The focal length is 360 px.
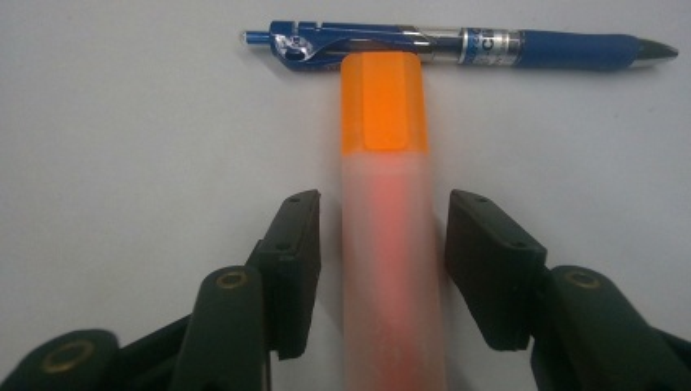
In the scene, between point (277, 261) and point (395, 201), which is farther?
point (395, 201)

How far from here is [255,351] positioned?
4.9 centimetres

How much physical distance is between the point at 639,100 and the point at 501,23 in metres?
0.055

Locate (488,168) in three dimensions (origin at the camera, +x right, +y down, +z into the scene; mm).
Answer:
(46, -9, 115)

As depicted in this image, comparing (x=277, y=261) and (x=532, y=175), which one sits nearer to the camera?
(x=277, y=261)

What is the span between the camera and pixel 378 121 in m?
0.104

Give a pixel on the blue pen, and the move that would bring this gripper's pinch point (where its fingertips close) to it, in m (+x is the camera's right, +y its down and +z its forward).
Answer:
(457,44), offset (0.029, -0.058, 0.007)

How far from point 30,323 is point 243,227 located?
66 mm

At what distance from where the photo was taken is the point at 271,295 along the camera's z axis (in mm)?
67

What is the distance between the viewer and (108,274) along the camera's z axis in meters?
0.106

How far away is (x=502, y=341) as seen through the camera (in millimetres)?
72

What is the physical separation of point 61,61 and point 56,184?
0.048 meters

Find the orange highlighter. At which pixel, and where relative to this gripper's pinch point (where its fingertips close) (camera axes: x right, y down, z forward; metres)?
(390, 245), offset (0.002, 0.005, -0.030)

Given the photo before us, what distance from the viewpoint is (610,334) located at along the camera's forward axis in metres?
0.051

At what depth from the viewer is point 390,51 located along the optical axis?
0.122 m

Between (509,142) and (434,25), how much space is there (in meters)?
0.053

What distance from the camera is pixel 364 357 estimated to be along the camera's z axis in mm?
79

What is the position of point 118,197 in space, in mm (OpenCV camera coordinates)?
(-73, 1, 113)

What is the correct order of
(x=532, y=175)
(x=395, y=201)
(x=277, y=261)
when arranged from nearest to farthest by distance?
(x=277, y=261) → (x=395, y=201) → (x=532, y=175)
